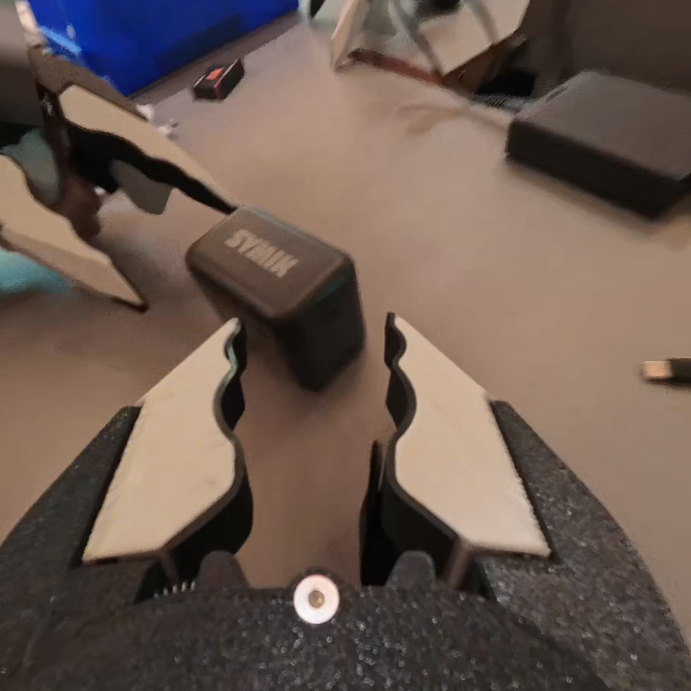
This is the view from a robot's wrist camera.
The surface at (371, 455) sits 166 millimeters from the camera.
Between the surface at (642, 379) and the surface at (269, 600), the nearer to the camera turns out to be the surface at (269, 600).
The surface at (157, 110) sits 401 millimeters from the camera.
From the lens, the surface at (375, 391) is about 185 millimeters away.
